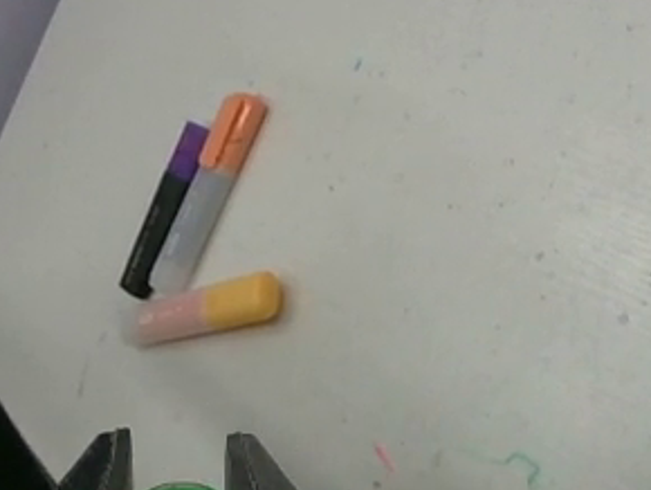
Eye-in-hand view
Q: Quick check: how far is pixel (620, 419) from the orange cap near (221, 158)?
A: 24.9 cm
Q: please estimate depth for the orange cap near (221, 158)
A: 47.6 cm
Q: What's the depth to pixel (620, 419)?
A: 31.1 cm
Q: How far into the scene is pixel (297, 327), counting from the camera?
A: 42.1 cm
